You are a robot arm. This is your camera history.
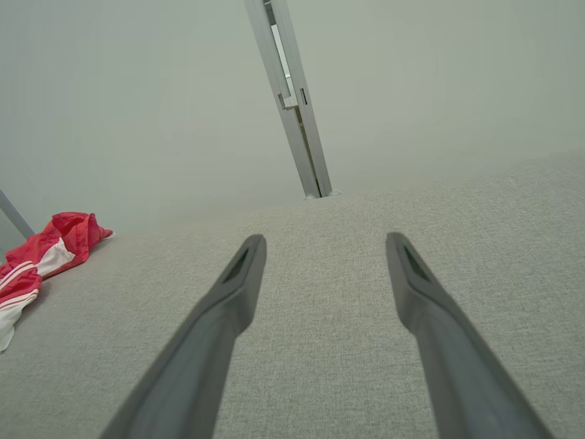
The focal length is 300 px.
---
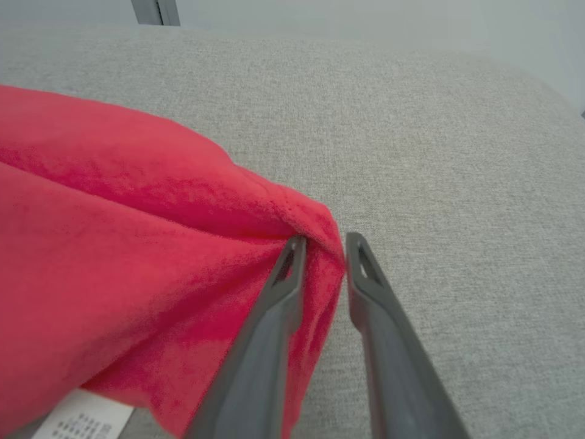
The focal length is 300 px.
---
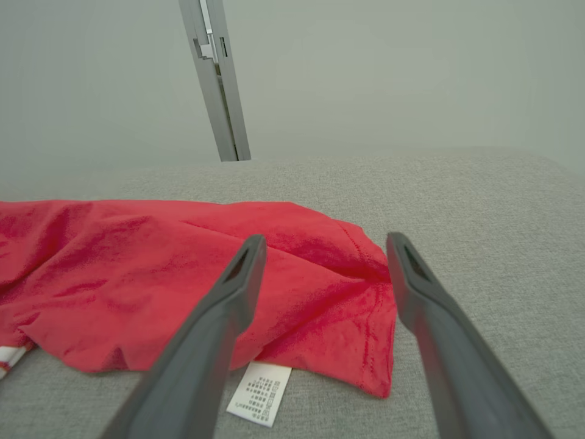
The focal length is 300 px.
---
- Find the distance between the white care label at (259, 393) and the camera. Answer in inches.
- 6.6 inches
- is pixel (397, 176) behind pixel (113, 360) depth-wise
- yes
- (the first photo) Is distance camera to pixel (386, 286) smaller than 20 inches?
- yes
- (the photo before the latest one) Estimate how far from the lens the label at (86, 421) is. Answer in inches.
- 4.2 inches
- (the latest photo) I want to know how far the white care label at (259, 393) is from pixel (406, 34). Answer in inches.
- 26.3 inches
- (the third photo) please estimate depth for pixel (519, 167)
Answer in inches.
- 14.1 inches
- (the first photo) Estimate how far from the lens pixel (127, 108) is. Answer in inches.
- 30.5 inches
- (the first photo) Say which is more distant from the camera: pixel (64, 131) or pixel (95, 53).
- pixel (64, 131)
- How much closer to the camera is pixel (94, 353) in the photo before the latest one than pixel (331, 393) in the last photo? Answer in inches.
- 2.2 inches
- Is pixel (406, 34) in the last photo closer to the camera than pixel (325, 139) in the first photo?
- yes
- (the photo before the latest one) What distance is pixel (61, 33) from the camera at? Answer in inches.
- 10.1 inches
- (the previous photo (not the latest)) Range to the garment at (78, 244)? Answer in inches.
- 4.6 inches
